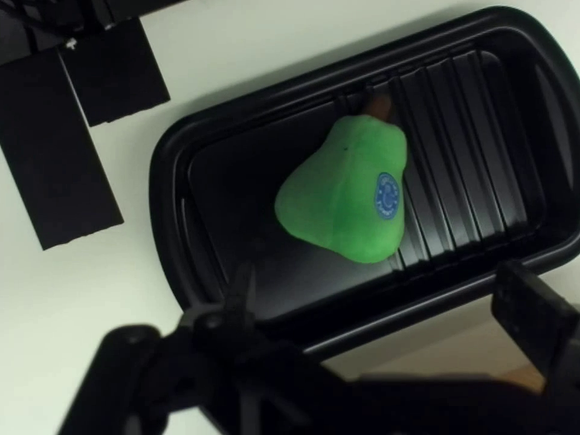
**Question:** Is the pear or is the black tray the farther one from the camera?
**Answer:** black tray

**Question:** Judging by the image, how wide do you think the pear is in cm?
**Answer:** 7.5

